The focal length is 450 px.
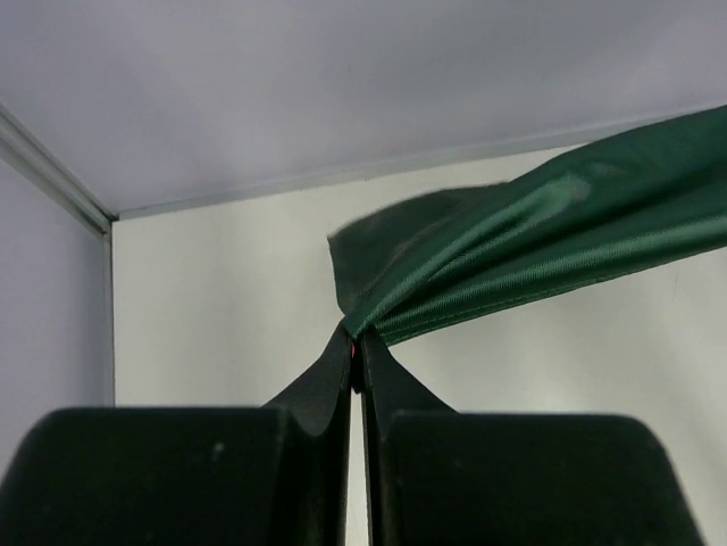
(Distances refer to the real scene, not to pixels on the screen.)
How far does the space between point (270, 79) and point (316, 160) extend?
6.50 inches

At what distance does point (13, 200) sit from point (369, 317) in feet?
1.63

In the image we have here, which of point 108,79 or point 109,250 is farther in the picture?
point 109,250

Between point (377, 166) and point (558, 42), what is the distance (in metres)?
0.28

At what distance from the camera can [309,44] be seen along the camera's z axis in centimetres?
44.6

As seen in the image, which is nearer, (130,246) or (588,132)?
(130,246)

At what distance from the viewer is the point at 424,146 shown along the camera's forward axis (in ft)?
2.15

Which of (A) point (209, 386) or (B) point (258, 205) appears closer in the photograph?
(A) point (209, 386)

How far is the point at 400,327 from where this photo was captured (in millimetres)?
150

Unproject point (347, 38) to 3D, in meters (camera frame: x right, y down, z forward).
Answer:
(-0.018, -0.240, 0.449)

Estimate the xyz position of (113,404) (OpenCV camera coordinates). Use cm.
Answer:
(-31.1, 15.9, 54.7)

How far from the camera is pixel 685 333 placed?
23.48 inches

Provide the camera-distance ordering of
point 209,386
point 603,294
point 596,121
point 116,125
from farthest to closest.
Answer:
point 596,121, point 603,294, point 209,386, point 116,125

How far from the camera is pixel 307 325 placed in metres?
0.58

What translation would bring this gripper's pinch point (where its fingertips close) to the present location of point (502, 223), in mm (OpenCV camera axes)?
(54, -37, 14)

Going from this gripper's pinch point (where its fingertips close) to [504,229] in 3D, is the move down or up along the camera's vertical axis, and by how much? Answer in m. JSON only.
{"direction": "up", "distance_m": 0.035}

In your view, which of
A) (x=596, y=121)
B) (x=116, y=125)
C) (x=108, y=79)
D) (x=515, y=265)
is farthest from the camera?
(x=596, y=121)

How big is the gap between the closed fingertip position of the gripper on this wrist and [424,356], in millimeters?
440

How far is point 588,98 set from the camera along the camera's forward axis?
637 millimetres

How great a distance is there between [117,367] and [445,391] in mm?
414

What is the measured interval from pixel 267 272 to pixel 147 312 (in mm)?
165

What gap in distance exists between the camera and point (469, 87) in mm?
559

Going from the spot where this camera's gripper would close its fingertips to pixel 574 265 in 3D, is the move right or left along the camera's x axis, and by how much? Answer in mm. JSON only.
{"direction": "right", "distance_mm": 79}

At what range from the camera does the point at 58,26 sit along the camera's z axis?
0.37 m

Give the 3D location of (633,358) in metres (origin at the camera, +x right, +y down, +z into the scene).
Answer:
(0.354, 0.110, 0.582)

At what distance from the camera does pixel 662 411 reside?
0.56m

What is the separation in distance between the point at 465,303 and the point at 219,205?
0.56 m
